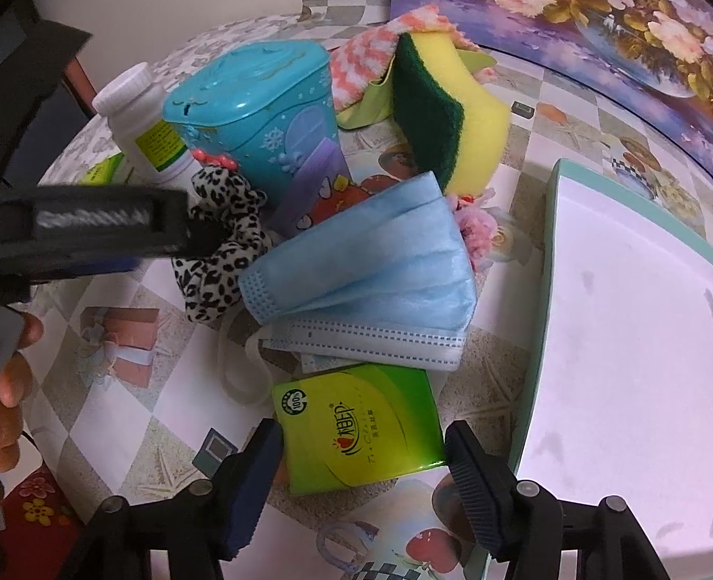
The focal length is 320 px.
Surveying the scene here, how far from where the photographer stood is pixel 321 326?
128 millimetres

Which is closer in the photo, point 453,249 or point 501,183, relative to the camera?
point 453,249

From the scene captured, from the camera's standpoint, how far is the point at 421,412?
0.113m

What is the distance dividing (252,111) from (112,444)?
202 mm

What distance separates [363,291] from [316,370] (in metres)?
0.039

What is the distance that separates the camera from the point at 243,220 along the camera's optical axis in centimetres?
15.9

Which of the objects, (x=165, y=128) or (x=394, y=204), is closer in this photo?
(x=394, y=204)

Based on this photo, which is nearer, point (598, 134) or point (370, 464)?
point (370, 464)

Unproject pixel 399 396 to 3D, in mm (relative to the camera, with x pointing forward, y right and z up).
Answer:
(116, 16, -40)

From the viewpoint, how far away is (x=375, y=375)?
12.2 cm

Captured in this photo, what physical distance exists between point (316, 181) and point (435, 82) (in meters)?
0.081

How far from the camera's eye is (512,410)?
13.0cm

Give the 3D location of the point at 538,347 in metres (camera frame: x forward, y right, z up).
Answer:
(0.119, 0.077, -0.022)

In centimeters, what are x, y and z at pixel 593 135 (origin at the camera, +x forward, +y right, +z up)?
(21.2, 21.3, 15.3)

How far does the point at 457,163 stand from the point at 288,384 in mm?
124

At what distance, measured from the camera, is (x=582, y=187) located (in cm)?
16.3

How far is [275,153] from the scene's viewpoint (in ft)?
0.509

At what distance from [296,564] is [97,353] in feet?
0.617

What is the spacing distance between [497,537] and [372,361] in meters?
0.082

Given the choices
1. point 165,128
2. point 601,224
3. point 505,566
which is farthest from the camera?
point 165,128

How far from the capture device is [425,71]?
13.9 centimetres

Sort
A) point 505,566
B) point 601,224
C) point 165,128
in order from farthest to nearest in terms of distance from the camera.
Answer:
point 165,128, point 601,224, point 505,566

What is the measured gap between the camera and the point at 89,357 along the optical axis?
0.168m
